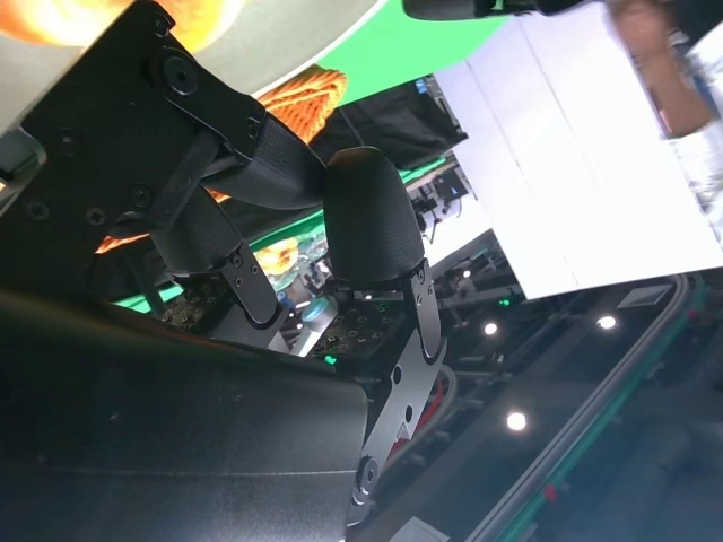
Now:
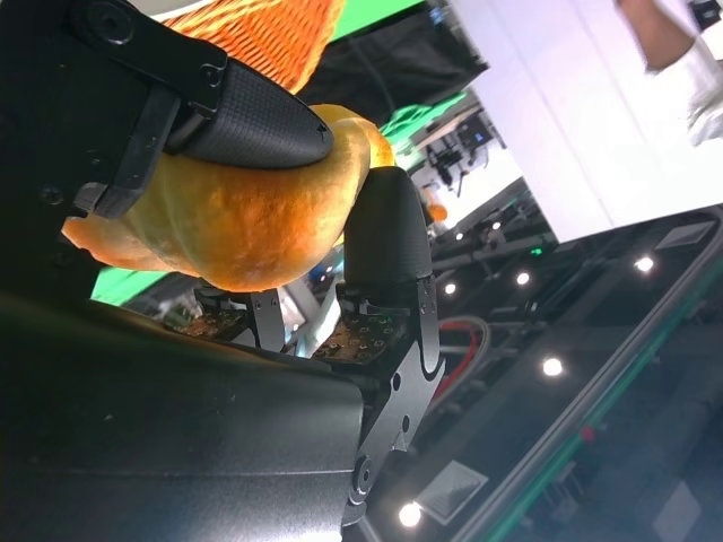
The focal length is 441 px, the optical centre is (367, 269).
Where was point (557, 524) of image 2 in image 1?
out of view
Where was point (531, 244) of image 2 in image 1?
[499, 295]
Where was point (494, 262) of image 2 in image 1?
[463, 310]
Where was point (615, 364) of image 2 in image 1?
[578, 422]
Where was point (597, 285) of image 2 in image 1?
[561, 339]
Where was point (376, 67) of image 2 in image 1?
[360, 130]
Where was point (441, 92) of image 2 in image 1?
[421, 157]
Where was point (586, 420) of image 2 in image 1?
[549, 479]
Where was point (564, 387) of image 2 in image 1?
[528, 443]
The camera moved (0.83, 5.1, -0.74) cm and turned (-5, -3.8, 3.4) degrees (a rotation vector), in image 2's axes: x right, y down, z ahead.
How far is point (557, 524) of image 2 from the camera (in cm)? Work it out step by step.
Match in image 1: out of view, so can't triangulate
Estimated depth ≈ 237.8 cm
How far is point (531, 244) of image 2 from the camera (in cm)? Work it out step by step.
Match in image 1: (499, 295)
Lens distortion: small
Without the rotation = (499, 295) rotated by (5, 3.8, -3.4) degrees = (532, 248)
Parallax in y = 248 - 244 = 4 px, too small to triangulate
Estimated depth ≈ 562.0 cm
